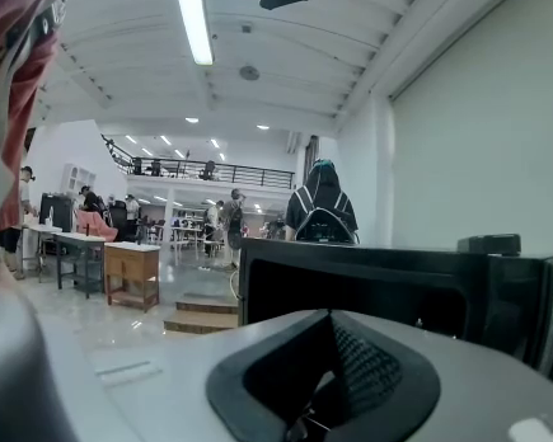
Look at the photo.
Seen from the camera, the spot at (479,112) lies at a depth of 2.0ft.
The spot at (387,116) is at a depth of 5.1ft.
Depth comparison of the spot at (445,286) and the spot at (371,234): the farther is the spot at (371,234).
